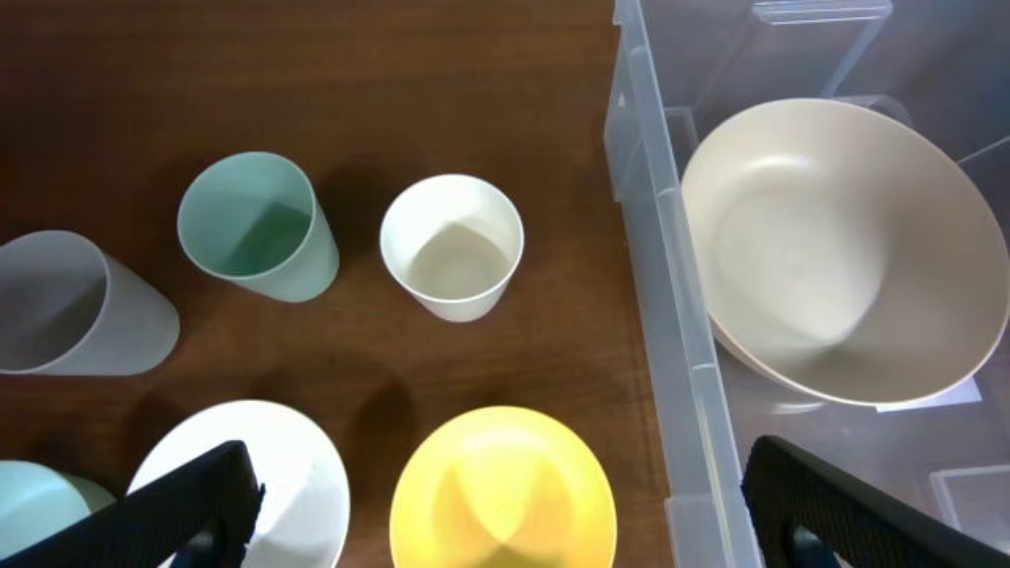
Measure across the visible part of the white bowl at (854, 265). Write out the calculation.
Physical size ≈ 19.7 cm
Edges: (817, 100), (884, 403)
Apparent size = √((884 − 817)² + (403 − 100)²) = 310 px
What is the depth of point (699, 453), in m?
0.22
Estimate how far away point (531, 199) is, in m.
0.38
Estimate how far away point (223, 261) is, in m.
0.31
